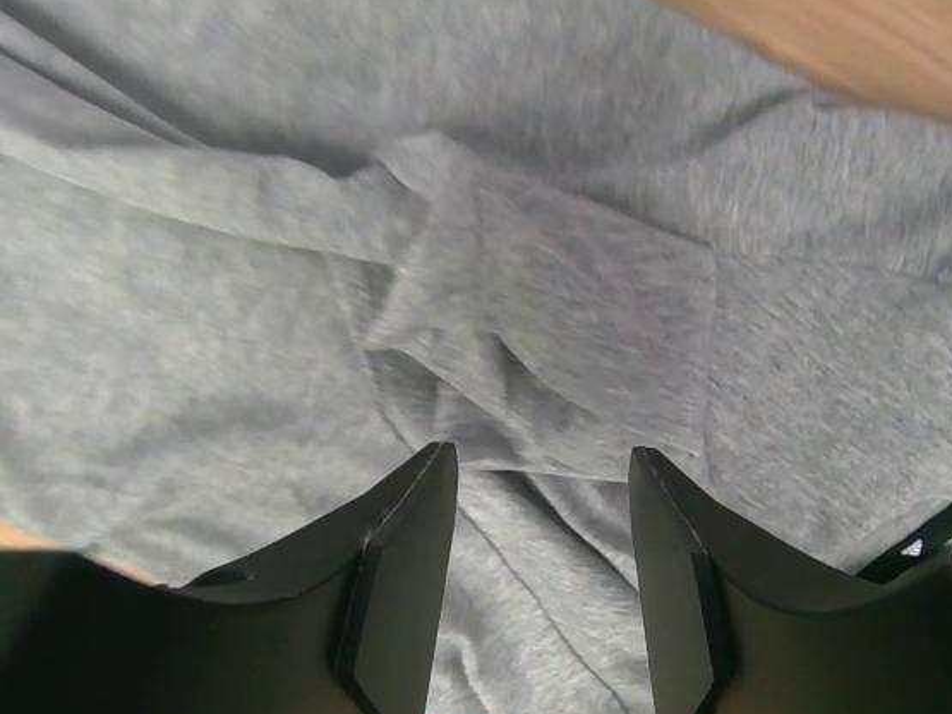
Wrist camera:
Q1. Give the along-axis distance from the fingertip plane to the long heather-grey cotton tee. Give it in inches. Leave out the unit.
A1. 2.1

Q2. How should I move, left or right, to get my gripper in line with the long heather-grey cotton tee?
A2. left

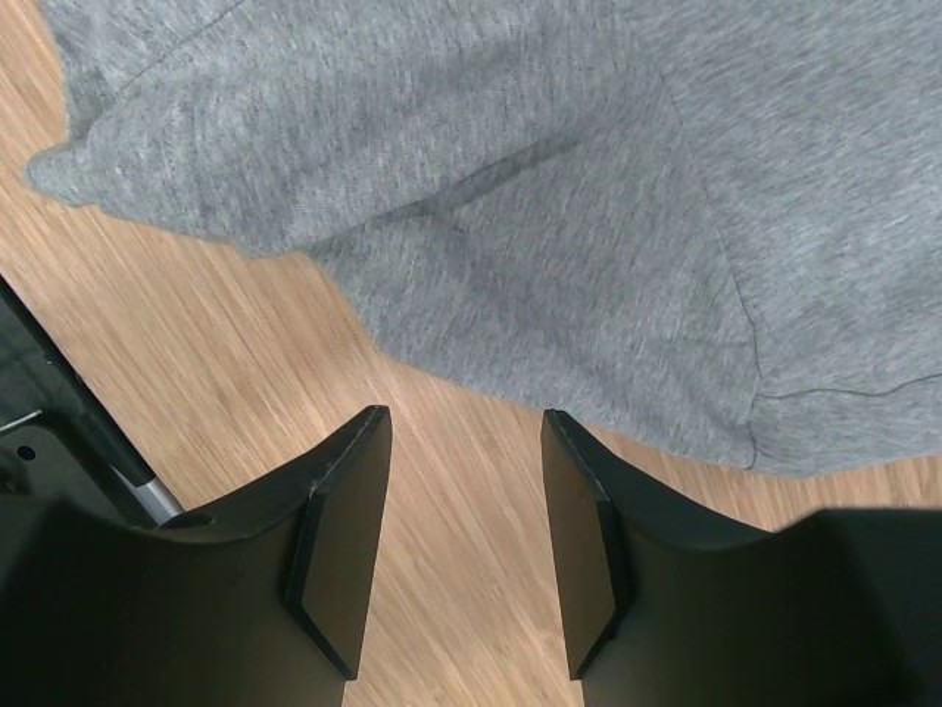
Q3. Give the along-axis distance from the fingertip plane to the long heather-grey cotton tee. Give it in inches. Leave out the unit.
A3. 3.1

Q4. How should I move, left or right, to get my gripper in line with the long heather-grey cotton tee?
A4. right

